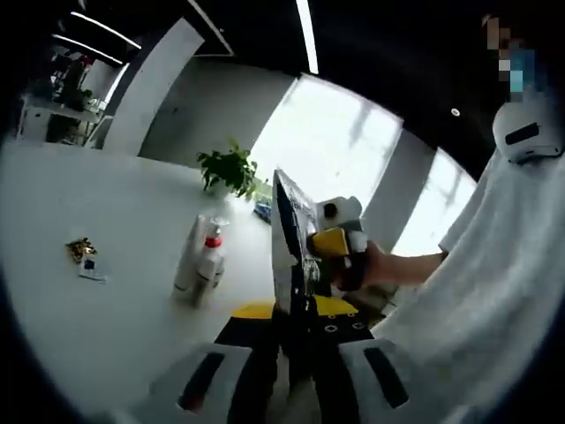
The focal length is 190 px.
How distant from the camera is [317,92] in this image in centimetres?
239.5

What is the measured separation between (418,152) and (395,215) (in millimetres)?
1040

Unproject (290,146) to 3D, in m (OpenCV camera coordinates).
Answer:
(0.062, -0.923, 2.530)

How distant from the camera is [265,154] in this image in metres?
2.590

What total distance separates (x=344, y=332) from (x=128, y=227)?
0.526 m

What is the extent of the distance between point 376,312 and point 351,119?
109.30 inches

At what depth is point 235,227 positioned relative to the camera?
2.625 ft

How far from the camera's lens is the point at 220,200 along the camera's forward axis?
107.4 centimetres

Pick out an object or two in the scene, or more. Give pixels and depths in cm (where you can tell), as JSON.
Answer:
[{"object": "red-collared pump bottle", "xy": [207, 263], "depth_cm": 27.7}, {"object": "white tube", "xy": [187, 258], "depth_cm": 26.4}, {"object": "potted plant", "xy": [228, 169], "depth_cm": 100.2}, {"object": "card", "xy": [91, 272]}, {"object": "white table", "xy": [106, 309]}]

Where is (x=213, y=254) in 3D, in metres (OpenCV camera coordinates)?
(-0.124, 0.073, 0.293)

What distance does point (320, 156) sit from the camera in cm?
247.4

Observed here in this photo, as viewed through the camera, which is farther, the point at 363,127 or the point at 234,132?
the point at 234,132

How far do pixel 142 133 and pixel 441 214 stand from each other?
15.713ft

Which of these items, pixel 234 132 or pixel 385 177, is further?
pixel 234 132

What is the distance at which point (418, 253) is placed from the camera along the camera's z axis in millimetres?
2229

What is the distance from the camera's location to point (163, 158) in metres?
2.716

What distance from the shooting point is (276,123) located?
253.3 centimetres

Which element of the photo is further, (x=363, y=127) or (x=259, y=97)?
(x=259, y=97)
